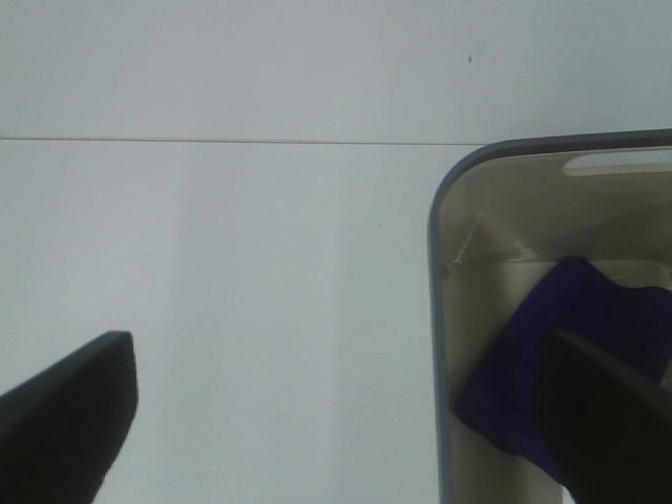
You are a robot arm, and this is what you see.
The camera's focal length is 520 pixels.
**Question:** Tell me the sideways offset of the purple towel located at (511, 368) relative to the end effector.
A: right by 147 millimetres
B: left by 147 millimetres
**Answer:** A

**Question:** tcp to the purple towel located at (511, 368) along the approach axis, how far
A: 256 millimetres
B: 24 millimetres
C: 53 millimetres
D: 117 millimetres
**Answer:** A

